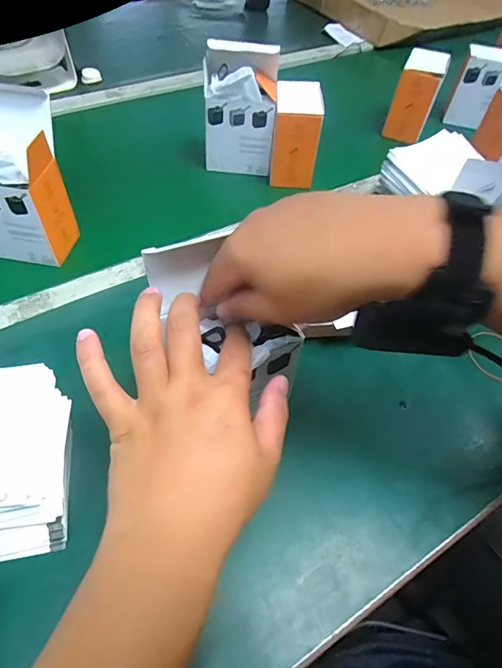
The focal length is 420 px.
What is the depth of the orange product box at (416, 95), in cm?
73.0
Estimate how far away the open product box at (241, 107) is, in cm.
61.0
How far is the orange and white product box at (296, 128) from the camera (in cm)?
63.4
